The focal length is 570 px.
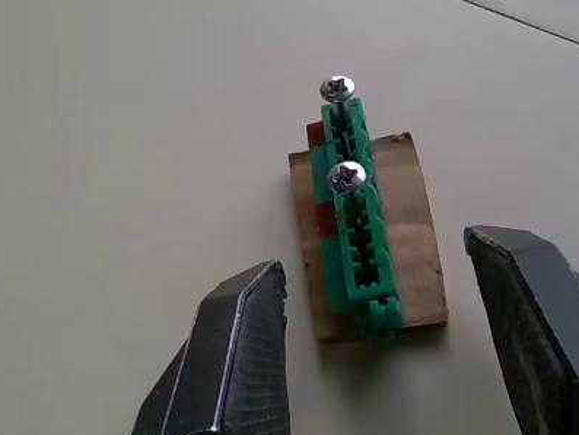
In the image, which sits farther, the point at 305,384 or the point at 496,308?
the point at 305,384

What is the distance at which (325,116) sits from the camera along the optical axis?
108 millimetres

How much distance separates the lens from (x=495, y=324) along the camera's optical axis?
84 millimetres

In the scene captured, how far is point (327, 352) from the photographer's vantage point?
0.363 ft

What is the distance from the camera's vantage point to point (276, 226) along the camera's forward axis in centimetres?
12.8

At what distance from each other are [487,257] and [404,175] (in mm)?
35

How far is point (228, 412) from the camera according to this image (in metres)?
0.065

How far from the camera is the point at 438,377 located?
0.334ft

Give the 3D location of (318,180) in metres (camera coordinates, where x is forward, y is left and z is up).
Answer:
(0.107, -0.006, 0.007)

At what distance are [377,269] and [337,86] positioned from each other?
0.036 m

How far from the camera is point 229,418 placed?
65mm

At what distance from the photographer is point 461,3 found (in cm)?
14.2

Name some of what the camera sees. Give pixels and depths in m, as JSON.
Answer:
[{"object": "green block", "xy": [353, 224], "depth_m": 0.097}]

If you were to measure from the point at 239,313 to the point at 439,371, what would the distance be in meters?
0.045

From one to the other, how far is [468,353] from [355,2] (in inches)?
3.80

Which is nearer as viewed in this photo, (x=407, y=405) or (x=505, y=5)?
(x=407, y=405)

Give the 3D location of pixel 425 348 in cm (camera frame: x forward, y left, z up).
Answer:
(10.5, -2.6, -2.5)

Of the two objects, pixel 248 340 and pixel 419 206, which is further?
pixel 419 206
